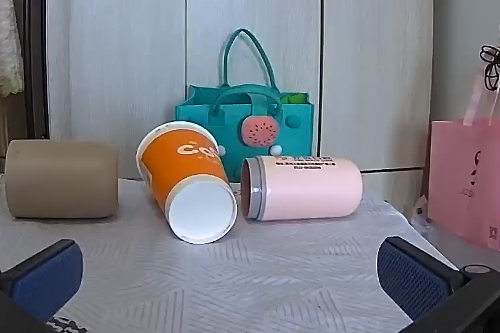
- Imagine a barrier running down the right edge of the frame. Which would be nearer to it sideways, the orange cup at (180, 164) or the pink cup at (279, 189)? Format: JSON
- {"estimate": "the pink cup"}
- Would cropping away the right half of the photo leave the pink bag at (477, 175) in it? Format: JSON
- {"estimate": "no"}
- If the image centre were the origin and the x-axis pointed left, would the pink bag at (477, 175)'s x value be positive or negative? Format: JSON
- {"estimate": "negative"}
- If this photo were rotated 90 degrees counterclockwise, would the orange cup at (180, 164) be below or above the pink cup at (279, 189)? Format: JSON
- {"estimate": "below"}
